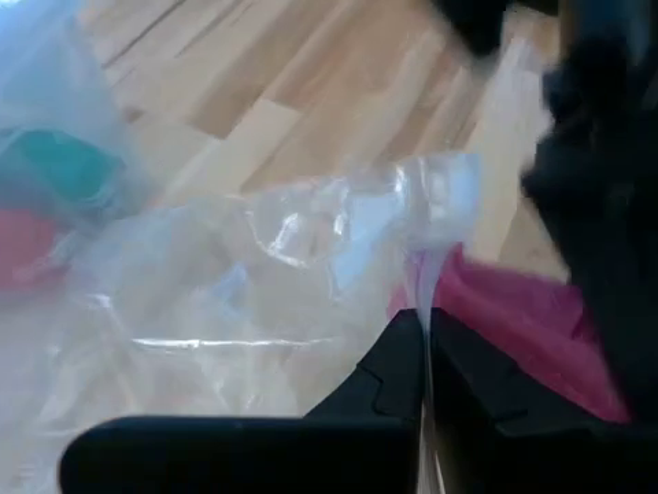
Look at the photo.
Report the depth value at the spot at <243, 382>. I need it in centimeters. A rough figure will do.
26 cm.
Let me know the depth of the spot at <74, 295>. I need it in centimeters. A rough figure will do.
29 cm.
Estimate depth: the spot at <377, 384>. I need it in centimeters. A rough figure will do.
7 cm.
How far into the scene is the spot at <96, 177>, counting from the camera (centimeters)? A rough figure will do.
29 cm.
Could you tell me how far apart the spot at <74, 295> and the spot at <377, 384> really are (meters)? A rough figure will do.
0.28 m.
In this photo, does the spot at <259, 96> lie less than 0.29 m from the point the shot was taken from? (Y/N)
N.
